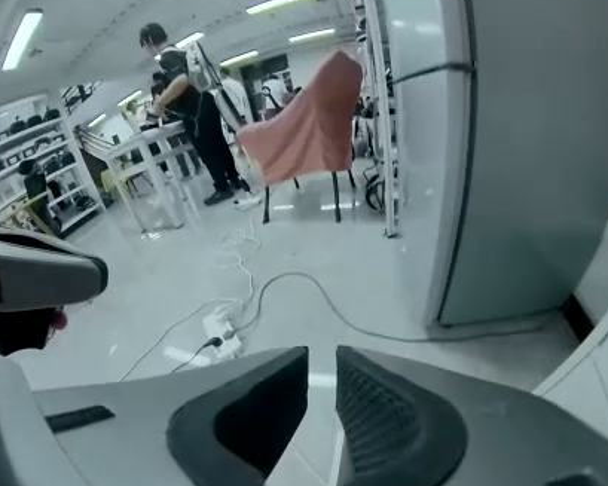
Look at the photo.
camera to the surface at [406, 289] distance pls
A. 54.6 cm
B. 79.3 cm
B.
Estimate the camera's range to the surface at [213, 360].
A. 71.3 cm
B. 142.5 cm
A.
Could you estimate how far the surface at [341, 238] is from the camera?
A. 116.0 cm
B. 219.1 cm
A.
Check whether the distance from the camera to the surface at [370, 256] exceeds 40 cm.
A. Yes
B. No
A.
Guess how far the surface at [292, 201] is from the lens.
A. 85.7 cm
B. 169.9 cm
B.
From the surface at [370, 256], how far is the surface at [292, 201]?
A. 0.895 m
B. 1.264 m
A.
